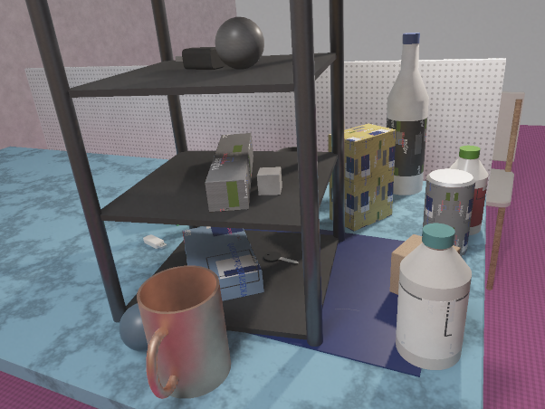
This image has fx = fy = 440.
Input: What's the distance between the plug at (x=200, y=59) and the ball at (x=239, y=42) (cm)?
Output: 7.0 cm
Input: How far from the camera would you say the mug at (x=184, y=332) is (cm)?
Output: 42.3 cm
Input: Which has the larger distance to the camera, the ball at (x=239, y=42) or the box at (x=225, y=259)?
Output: the box
